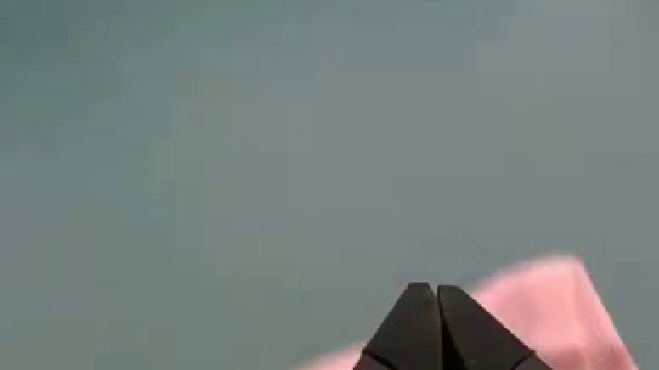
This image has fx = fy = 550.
[request] Depth to point [9, 111], please.
[reply] 10.0 inches
[request] Depth to point [157, 33], please.
[reply] 11.5 inches
[request] Depth to point [420, 204], please.
[reply] 8.5 inches
[request] Depth to point [359, 192], please.
[reply] 8.7 inches
